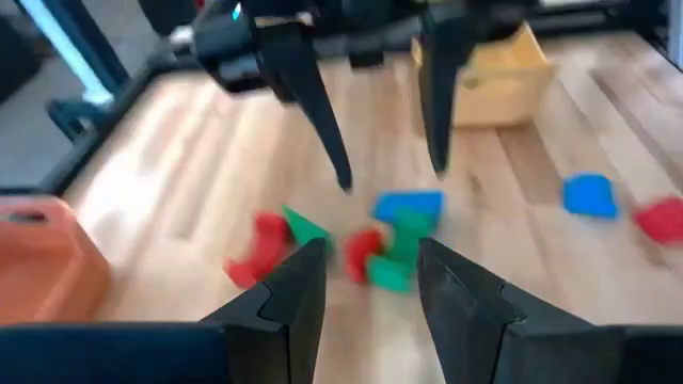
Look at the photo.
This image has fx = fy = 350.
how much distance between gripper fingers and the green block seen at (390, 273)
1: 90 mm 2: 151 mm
2: 151 mm
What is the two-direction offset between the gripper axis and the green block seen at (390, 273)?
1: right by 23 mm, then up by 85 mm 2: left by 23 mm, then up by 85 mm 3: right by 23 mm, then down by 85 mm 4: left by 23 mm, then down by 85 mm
3: right by 23 mm, then down by 85 mm
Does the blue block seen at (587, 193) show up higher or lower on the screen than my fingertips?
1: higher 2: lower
1: higher
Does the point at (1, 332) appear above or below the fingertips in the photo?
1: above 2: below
2: below
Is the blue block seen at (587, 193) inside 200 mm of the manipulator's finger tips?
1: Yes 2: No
2: No
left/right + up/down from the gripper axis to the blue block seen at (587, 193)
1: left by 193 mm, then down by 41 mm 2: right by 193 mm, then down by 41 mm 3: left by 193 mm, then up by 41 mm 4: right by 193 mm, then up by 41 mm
2: right by 193 mm, then down by 41 mm
